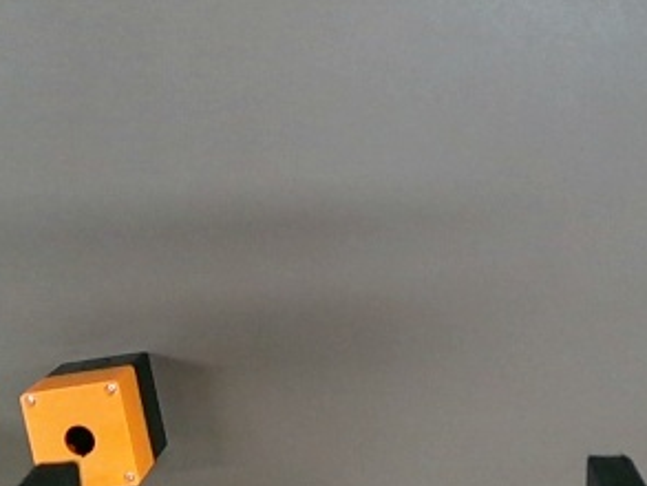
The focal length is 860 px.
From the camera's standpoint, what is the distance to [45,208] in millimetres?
652

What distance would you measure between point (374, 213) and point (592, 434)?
0.229 m

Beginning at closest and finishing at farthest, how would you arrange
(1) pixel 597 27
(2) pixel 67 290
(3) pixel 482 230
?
1. (1) pixel 597 27
2. (3) pixel 482 230
3. (2) pixel 67 290

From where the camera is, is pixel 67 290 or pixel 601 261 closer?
pixel 601 261

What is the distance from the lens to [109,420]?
0.610 meters

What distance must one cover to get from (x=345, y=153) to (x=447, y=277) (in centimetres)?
11.6

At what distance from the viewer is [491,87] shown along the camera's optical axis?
0.588 m

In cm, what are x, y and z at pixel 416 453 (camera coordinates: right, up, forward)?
(7.0, -15.7, 65.2)

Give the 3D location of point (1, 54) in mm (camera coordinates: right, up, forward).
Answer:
(-235, 139, 633)

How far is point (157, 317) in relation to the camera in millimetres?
658

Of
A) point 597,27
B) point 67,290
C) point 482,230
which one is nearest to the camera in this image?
point 597,27

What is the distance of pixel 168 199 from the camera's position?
63.8 cm

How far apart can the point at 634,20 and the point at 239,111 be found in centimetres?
28.6

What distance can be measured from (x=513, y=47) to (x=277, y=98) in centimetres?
17.1

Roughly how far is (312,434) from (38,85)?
0.328 metres

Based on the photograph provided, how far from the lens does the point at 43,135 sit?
641 millimetres

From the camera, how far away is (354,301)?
63.5 centimetres

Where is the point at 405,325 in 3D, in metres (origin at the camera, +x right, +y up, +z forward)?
(0.061, -0.060, 0.633)

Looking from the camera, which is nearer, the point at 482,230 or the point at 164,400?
the point at 482,230

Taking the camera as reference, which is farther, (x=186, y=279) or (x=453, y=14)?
(x=186, y=279)

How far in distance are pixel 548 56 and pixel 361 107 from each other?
137 mm

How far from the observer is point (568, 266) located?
607 mm

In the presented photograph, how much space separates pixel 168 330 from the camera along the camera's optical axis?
65.8cm
